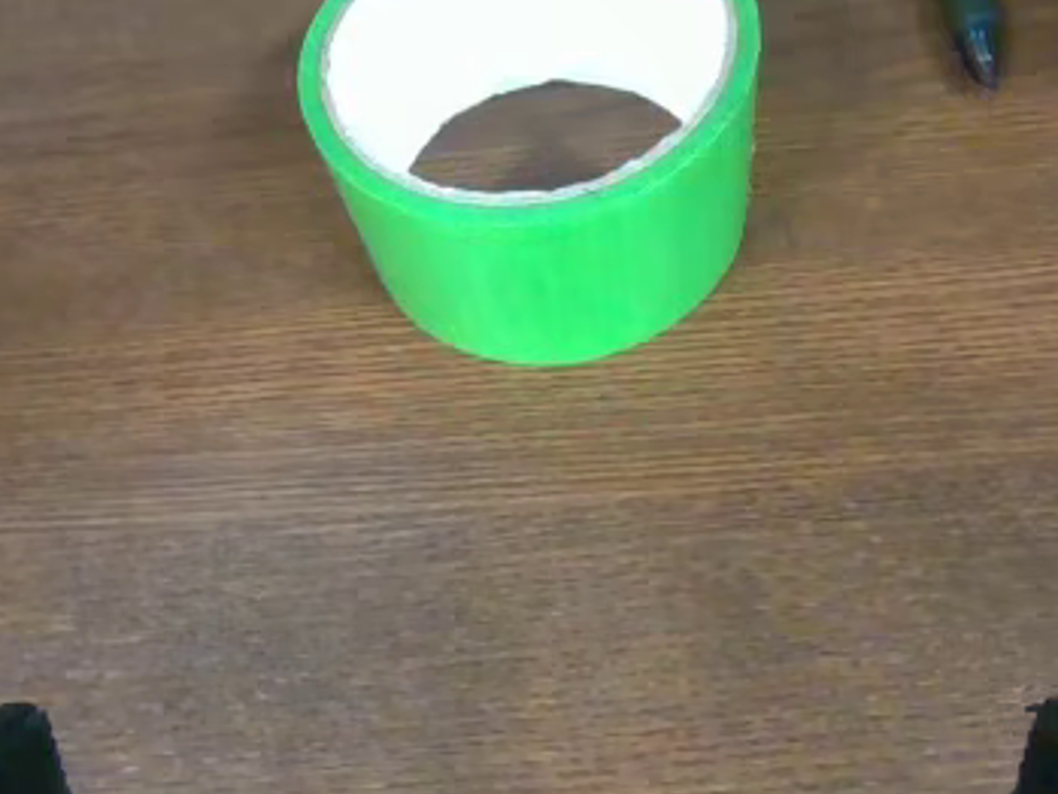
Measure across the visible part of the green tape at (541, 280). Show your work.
Real size ≈ 8.1 cm
Opposite edges: (310, 127), (753, 127)
Apparent size = 753 − 310 = 443 px
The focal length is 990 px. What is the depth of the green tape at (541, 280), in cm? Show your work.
Distance from the camera = focal length × real size ÷ apparent size = 990 × 8.1 ÷ 443 = 18.1 cm
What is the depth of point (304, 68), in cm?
18.9
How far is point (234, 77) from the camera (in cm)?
26.3
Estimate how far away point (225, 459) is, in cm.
21.0
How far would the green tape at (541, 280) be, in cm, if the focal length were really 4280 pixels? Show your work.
Distance from the camera = focal length × real size ÷ apparent size = 4280 × 8.1 ÷ 443 = 78.3 cm
